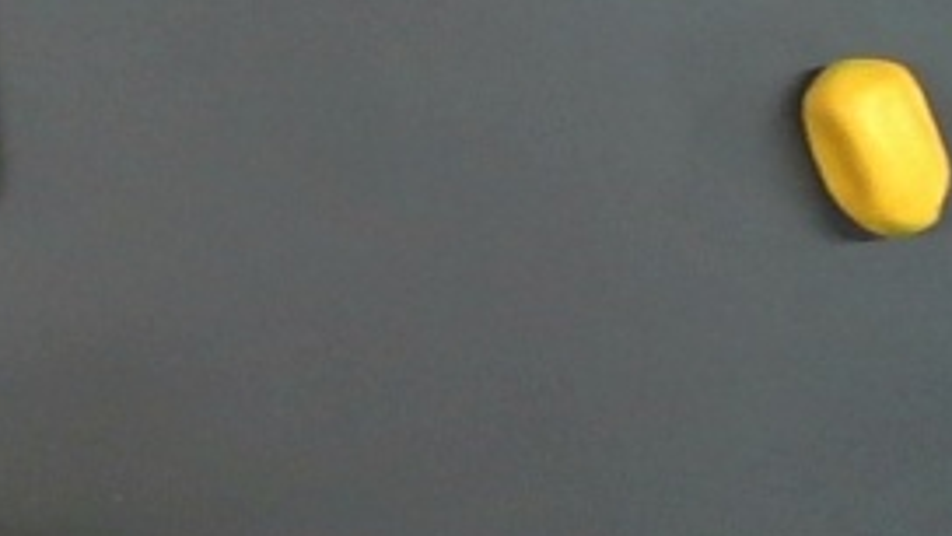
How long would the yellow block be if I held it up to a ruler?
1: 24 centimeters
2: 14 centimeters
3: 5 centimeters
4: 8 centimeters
4: 8 centimeters
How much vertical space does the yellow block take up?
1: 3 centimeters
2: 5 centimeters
2: 5 centimeters
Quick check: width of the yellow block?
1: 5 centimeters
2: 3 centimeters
1: 5 centimeters
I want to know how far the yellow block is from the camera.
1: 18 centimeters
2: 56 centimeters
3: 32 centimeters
2: 56 centimeters
